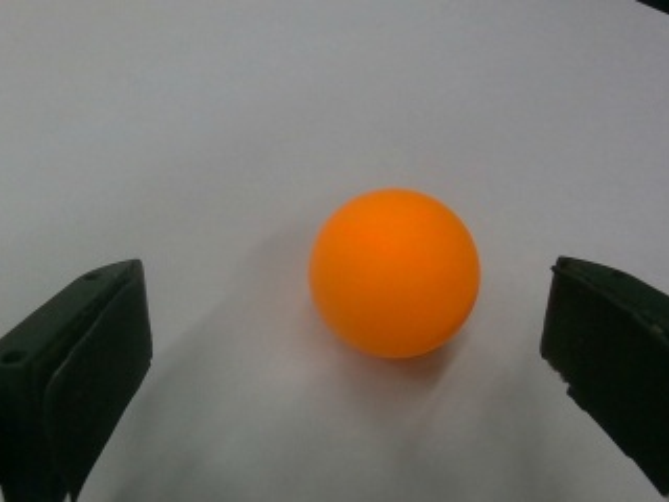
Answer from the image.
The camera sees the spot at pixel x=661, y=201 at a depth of 18 cm.
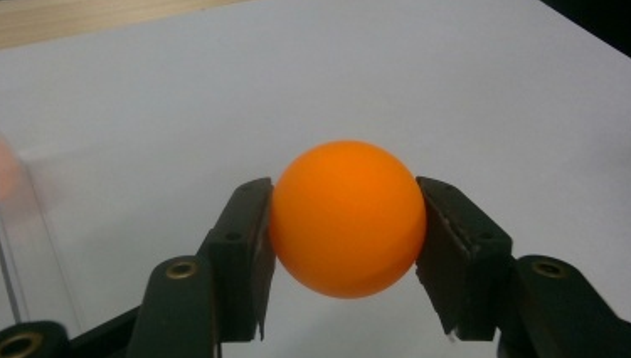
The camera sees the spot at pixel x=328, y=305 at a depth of 20 cm.
